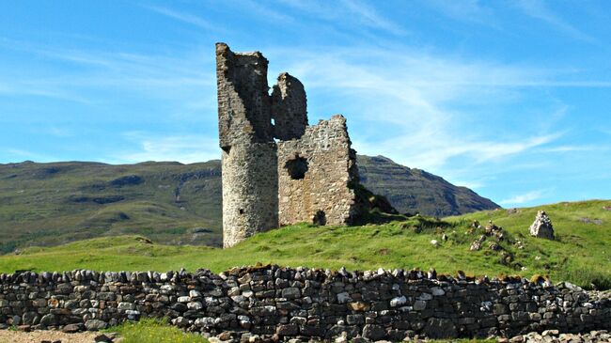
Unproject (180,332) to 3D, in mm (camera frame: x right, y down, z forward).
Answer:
(-3134, 4045, 18641)

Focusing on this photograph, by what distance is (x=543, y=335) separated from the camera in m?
21.4

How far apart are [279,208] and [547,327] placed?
992 inches

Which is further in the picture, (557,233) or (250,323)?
(557,233)

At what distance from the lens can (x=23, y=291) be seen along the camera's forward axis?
1967 centimetres

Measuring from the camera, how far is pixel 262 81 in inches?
1919

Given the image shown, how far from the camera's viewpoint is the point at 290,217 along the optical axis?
4494 cm

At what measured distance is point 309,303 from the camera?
65.5ft

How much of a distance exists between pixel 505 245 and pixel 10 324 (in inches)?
846

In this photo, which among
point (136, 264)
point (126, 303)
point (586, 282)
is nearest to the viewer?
point (126, 303)

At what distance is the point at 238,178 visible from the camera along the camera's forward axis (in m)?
45.9

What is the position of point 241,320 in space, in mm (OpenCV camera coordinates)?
(-1706, 3960, 19625)

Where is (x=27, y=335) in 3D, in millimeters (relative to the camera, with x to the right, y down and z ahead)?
(-6931, 4105, 18484)

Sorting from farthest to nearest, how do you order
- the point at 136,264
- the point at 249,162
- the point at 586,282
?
the point at 249,162 > the point at 136,264 > the point at 586,282

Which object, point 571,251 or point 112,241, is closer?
point 571,251

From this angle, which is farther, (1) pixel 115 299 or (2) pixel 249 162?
(2) pixel 249 162

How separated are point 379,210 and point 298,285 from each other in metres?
23.4

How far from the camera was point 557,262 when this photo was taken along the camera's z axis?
3148 cm

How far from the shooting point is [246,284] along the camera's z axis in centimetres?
1994

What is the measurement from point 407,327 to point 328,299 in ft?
7.90

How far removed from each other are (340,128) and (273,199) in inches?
255

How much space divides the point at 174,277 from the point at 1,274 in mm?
4714

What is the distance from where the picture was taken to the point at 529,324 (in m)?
21.8
